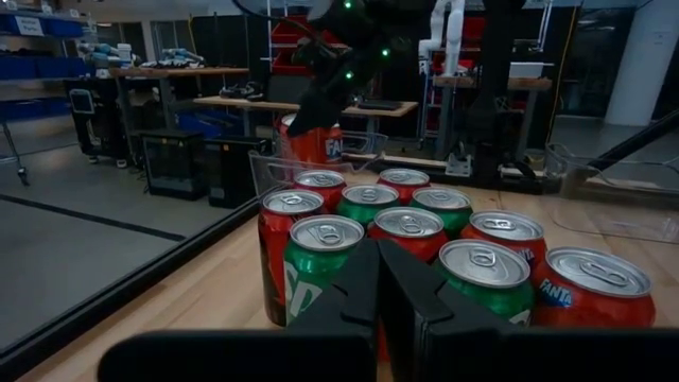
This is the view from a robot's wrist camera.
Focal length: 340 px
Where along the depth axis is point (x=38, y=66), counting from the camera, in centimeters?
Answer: 390.0 cm
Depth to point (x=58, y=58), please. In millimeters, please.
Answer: 3976 mm
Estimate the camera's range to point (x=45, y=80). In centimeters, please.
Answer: 395.9 cm
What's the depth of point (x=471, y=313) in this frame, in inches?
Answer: 2.4 in
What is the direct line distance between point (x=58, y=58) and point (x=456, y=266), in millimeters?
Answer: 5315 mm
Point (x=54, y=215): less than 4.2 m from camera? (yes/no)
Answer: yes
